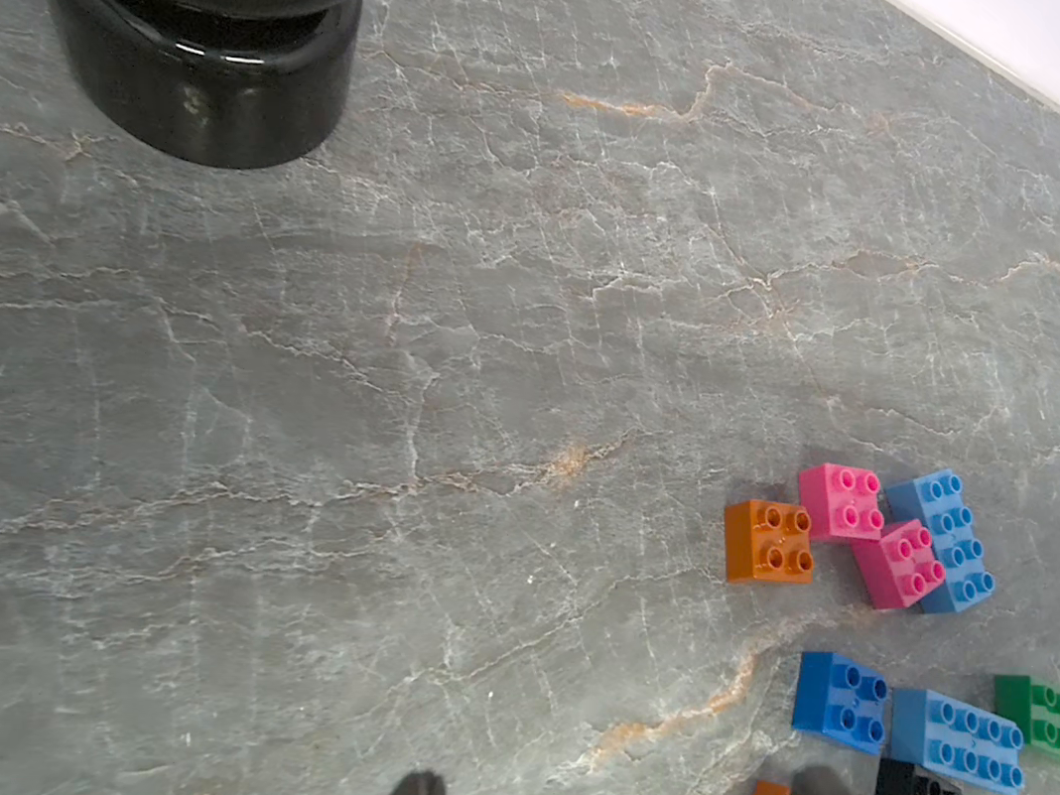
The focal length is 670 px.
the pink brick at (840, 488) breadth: 1.5 inches.
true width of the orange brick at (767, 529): 1.5 inches.
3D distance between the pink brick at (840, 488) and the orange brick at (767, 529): 1.9 inches.
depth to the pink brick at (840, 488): 12.3 inches.
